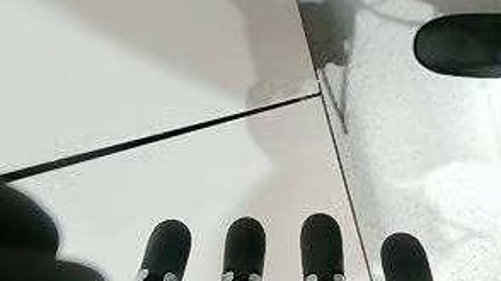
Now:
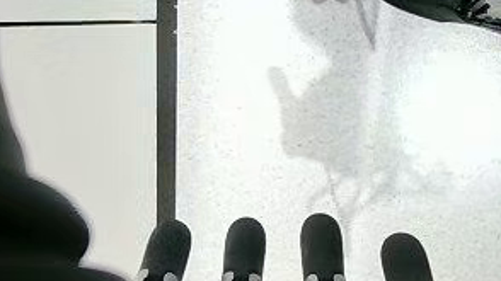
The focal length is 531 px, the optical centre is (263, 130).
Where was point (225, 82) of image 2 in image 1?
[389, 136]
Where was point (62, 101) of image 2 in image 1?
[282, 184]
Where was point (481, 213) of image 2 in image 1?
out of view
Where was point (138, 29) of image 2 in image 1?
[305, 104]
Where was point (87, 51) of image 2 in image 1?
[284, 131]
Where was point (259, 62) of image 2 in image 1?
[419, 104]
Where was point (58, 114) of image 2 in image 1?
[284, 198]
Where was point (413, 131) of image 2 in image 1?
out of view
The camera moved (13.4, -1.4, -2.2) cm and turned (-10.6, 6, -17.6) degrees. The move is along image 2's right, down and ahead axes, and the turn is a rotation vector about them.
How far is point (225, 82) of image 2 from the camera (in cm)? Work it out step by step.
Same point in image 1: (389, 136)
Lens distortion: small
Corrected for the turn = (389, 136) rotated by (10.6, -6, 17.6) degrees = (340, 68)
Parallax in x = 340 - 225 = 115 px
Pixels from centre = 340 - 263 = 77 px
Depth = (focal length * move right - pixels from centre * move ahead) / parallax = (531 * 13.4 - 77 * (-2.2)) / 115 = (7115.4 - (-169.4)) / 115 = 7284.8 / 115 = 63.3 cm
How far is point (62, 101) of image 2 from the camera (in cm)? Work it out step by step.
Same point in image 1: (282, 184)
Lens distortion: small
Corrected for the turn = (282, 184) rotated by (10.6, -6, 17.6) degrees = (225, 82)
Parallax in x = 225 - 62 = 163 px
Pixels from centre = 225 - 263 = -38 px
Depth = (focal length * move right - pixels from centre * move ahead) / parallax = (531 * 13.4 - (-38) * (-2.2)) / 163 = (7115.4 - 83.6) / 163 = 7031.8 / 163 = 43.1 cm
